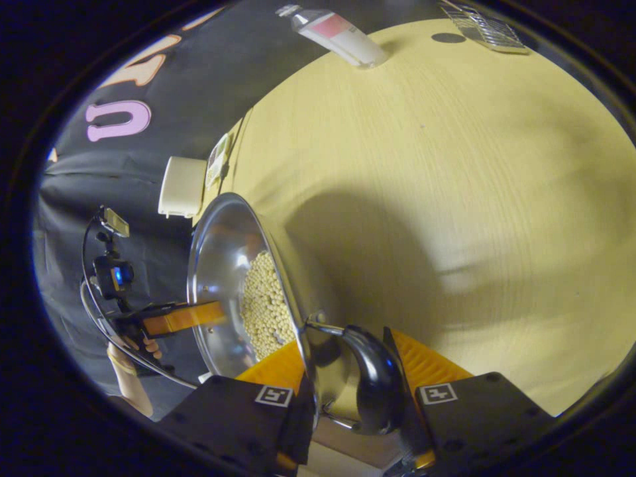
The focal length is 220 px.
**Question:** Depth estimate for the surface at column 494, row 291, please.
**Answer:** 123 millimeters, roughly.

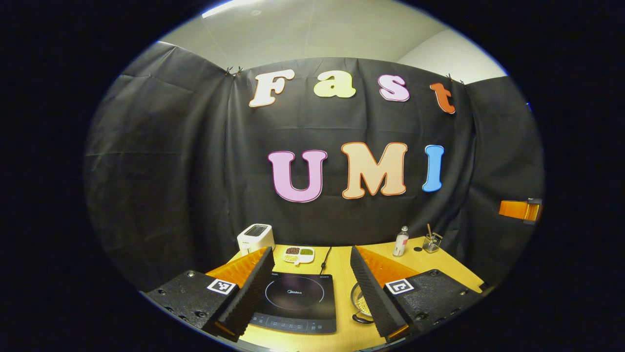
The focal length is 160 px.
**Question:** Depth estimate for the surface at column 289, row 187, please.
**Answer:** 780 millimeters, roughly.

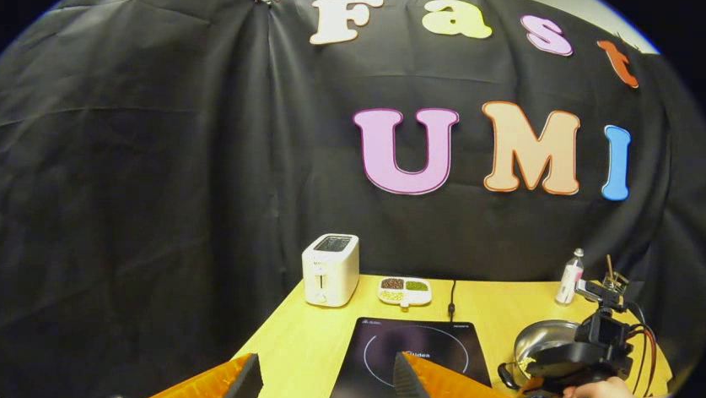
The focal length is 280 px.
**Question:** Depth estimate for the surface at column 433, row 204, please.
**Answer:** 789 millimeters, roughly.

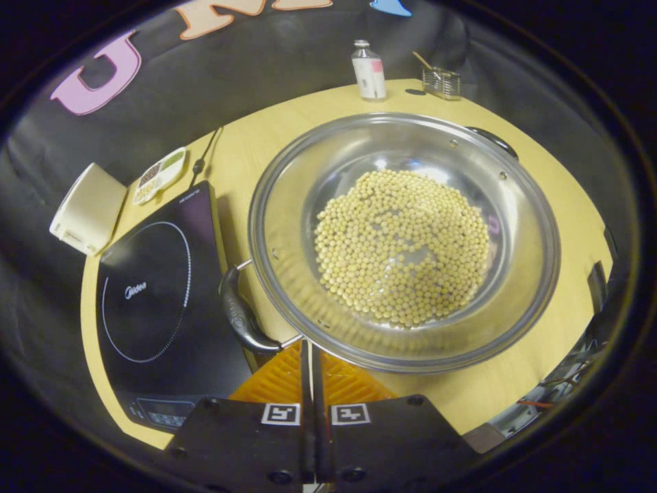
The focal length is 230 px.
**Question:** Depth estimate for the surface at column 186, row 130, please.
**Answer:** 397 millimeters, roughly.

